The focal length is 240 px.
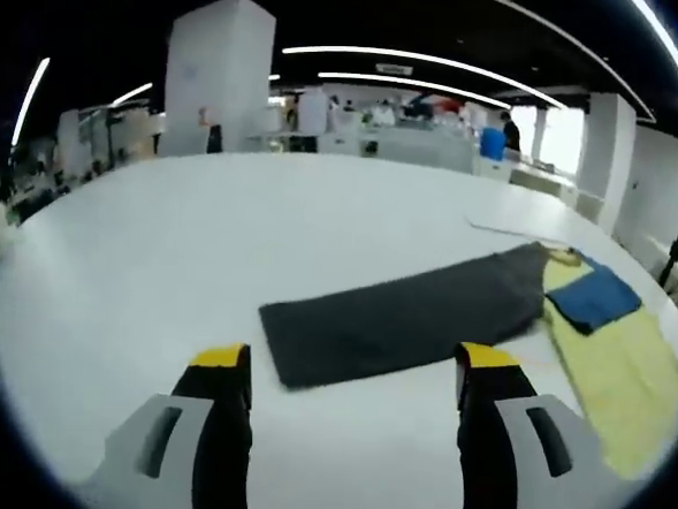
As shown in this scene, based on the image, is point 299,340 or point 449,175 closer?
point 299,340

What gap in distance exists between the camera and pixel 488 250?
34.4 centimetres

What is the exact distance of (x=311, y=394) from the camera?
0.152 metres

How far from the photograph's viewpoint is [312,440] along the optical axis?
12.1cm

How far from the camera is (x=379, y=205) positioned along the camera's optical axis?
480mm

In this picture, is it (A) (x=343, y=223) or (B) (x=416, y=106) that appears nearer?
(A) (x=343, y=223)

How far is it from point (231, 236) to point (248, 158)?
75.0 centimetres

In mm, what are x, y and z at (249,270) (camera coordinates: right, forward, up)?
(-106, 275, -19)

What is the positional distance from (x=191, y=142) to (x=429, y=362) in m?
1.474

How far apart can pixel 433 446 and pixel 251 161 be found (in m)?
0.995

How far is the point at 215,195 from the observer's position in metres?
0.512

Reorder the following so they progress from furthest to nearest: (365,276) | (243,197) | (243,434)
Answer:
1. (243,197)
2. (365,276)
3. (243,434)

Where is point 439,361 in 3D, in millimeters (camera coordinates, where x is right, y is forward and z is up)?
(81, 176, -89)

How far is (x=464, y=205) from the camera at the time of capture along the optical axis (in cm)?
52.7

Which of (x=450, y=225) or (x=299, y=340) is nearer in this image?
(x=299, y=340)

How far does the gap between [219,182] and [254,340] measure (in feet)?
1.859

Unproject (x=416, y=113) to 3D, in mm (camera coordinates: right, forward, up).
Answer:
(1932, 5263, 3588)

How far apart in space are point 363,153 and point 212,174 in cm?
173.5

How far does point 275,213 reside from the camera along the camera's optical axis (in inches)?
16.56

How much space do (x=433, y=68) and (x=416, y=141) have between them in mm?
5817

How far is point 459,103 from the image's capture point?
15.936 feet

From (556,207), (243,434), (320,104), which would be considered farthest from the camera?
(320,104)

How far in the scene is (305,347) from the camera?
18.8cm
